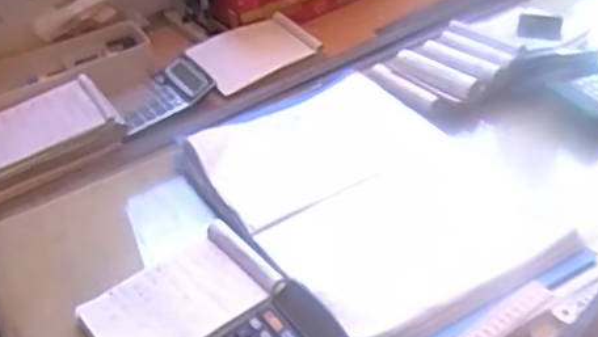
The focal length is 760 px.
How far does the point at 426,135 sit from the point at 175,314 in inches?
18.08

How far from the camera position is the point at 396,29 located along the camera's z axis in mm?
1416

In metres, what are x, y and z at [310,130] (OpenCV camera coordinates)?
(0.016, -0.055, 1.105)

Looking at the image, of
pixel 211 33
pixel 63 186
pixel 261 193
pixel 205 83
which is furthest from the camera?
pixel 211 33

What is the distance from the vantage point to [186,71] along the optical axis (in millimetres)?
1266

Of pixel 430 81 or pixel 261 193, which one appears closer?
pixel 261 193

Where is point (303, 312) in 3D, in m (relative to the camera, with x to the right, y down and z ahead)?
(0.005, 0.149, 0.790)

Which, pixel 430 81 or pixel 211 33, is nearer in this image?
pixel 430 81

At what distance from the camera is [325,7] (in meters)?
1.49

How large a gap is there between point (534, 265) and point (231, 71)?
625 mm

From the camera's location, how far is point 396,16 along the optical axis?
1.48m

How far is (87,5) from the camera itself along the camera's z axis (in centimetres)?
133.9

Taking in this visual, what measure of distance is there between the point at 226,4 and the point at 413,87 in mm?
412

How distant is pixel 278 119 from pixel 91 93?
30.6 centimetres

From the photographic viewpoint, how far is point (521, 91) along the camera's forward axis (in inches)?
44.11

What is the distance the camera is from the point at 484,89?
1127mm

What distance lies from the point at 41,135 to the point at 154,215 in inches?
10.74

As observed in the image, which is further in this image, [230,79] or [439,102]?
[230,79]

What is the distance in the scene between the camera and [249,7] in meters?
1.38

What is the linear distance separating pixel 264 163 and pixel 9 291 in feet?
1.19

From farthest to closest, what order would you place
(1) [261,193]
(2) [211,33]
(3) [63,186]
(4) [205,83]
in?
1. (2) [211,33]
2. (4) [205,83]
3. (3) [63,186]
4. (1) [261,193]

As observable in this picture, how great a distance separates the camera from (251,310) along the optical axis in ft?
2.70

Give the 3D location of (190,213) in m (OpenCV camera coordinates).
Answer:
(-0.140, 0.058, 0.983)
